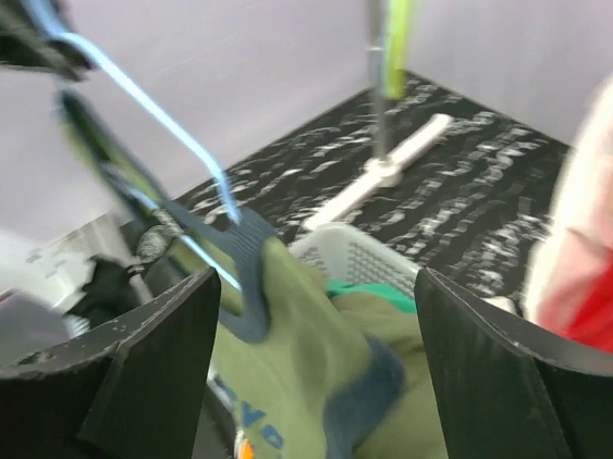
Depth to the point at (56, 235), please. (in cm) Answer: Roughly 84.8 cm.
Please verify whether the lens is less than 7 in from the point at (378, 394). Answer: Yes.
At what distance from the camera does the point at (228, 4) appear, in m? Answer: Roughly 0.776 m.
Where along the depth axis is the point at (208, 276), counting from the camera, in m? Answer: Roughly 0.136 m.
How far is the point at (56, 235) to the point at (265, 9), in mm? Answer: Roughly 604 mm.
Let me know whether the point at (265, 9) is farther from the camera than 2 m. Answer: No.
